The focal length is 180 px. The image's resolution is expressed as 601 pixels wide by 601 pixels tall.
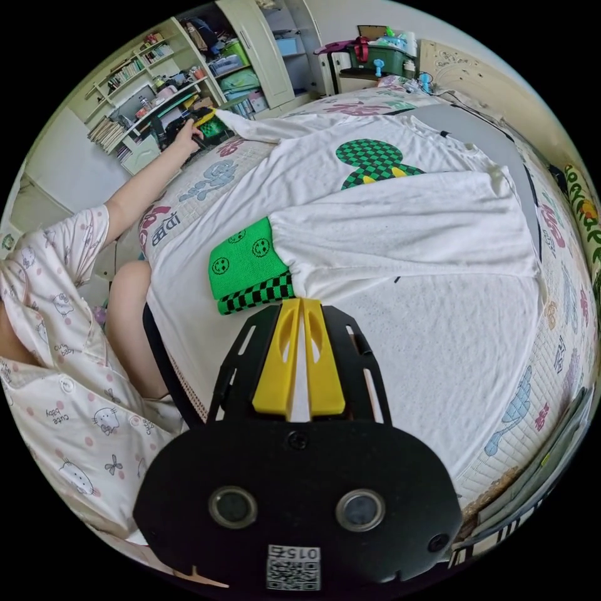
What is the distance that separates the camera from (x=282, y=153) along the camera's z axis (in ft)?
0.817

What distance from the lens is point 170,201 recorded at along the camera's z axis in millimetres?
329

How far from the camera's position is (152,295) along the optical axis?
0.780ft

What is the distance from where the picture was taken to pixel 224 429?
0.046m

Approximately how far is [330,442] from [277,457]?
0.017 metres

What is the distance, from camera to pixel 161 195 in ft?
1.198

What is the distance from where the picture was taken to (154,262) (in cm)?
25.5

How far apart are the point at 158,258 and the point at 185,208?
0.131 metres

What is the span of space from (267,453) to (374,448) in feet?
0.107

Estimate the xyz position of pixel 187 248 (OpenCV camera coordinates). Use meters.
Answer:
(-0.177, -0.090, 0.235)

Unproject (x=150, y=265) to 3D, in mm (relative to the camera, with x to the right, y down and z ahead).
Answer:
(-287, -77, 261)

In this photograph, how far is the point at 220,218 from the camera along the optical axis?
0.236 m

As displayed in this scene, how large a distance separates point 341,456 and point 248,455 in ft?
0.090

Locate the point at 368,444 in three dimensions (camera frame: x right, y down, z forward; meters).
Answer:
(0.021, 0.043, 0.042)

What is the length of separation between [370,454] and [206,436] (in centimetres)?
5.2

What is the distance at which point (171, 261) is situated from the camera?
23.9 centimetres

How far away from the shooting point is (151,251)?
0.278m
